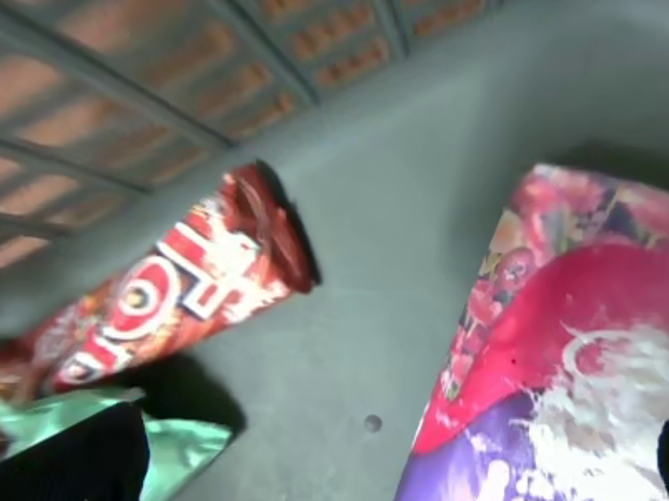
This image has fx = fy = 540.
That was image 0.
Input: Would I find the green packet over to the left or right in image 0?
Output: Left
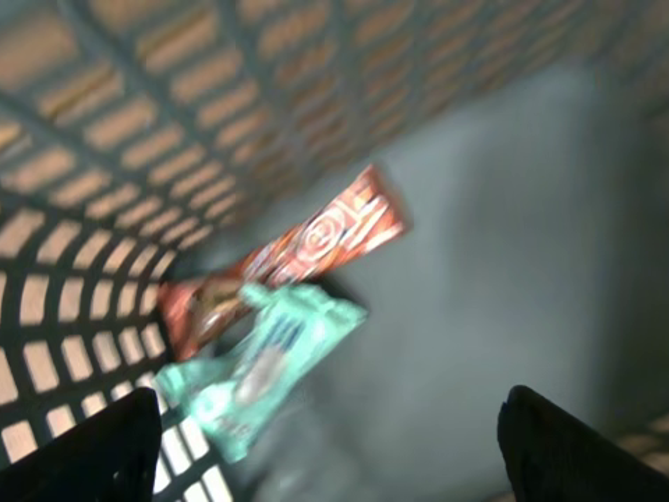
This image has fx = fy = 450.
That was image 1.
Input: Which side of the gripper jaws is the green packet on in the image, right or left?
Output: Left
